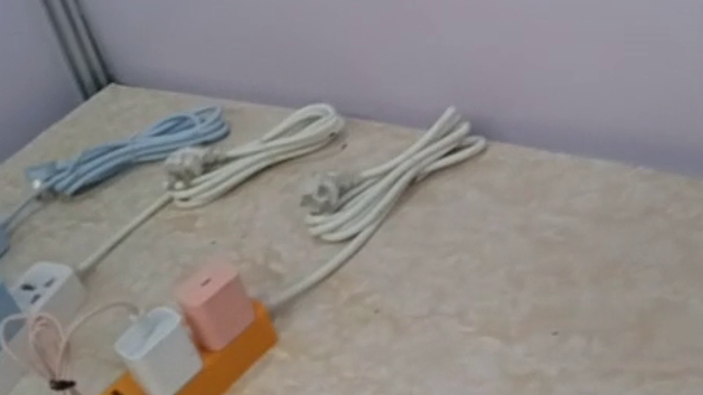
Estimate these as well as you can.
is the white power strip left or right of the pink charger in this picture?
=> Left
Is the width of the pink charger shorter than 20 millimetres? Answer yes or no.
=> No
